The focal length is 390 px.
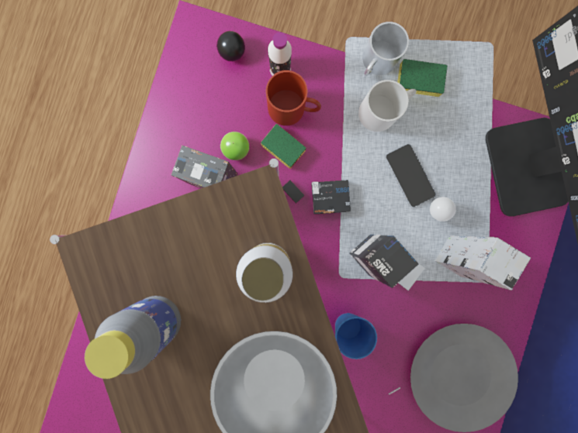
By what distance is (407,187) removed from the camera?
950 millimetres

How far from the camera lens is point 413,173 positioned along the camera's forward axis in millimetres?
951

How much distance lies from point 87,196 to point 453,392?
65.16 inches

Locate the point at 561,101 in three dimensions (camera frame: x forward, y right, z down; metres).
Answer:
(0.807, 0.553, -0.233)

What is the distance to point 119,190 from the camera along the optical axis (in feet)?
3.105

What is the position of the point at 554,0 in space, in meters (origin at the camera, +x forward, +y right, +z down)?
(1.865, 1.242, -1.013)

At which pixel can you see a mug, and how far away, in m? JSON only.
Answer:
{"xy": [385, 46], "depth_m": 0.964}

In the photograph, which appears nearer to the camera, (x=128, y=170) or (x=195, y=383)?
(x=195, y=383)

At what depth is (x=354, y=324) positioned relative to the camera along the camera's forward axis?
941 mm

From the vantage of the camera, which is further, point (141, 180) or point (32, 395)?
point (32, 395)

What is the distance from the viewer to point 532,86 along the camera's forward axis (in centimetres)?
185.0

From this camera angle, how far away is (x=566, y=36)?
76.1cm

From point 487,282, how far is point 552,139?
1.382 feet

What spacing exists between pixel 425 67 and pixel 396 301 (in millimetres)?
563

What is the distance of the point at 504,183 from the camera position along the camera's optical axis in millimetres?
952

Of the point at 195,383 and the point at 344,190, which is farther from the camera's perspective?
the point at 344,190

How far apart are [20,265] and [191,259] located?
1808 mm

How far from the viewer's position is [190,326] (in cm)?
37.9

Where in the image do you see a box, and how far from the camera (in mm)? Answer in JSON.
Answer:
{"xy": [384, 259], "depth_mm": 747}
